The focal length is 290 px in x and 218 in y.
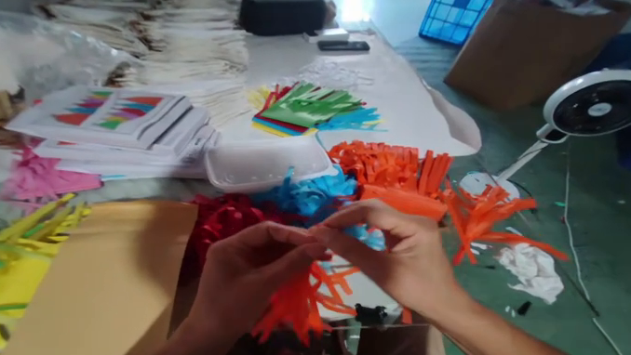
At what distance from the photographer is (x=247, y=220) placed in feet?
1.28

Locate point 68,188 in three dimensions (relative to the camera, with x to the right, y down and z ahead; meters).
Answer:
(-0.429, 0.024, 0.475)

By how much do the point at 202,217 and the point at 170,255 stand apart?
86mm

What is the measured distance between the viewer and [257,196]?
1.477ft

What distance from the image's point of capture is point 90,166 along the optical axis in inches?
19.22

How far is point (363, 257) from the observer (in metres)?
0.21

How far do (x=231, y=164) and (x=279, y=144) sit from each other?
0.10m

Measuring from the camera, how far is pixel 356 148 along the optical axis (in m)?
0.59

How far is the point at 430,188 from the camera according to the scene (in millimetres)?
528

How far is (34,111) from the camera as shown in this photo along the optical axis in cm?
47.1

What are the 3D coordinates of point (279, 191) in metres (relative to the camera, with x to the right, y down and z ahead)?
(-0.058, 0.031, 0.455)

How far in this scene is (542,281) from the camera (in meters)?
0.39

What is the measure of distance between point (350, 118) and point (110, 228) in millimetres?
545

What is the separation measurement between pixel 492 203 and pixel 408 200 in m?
0.13

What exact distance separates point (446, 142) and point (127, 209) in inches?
24.38

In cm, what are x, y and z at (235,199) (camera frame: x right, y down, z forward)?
(-12.8, 4.6, 45.1)

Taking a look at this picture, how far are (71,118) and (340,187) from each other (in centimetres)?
44.0

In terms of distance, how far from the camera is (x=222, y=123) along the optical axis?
0.63m
